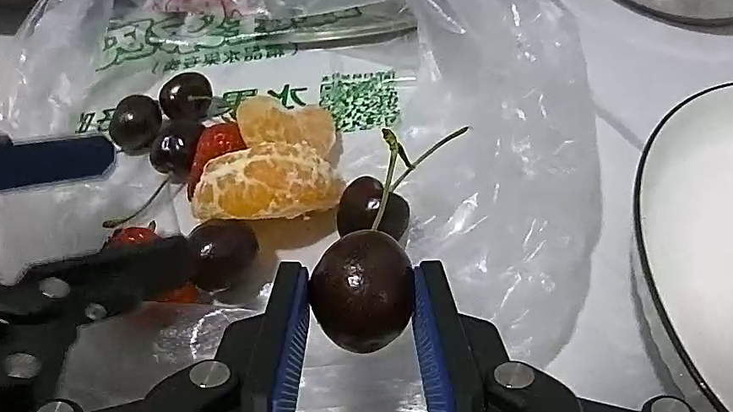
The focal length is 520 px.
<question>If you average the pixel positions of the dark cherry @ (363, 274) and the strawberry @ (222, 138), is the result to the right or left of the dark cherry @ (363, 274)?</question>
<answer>Left.</answer>
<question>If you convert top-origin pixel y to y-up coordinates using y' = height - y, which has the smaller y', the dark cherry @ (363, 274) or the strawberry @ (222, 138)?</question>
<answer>The dark cherry.</answer>
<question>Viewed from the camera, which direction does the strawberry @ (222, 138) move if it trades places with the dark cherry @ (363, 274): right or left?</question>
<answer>Right.</answer>
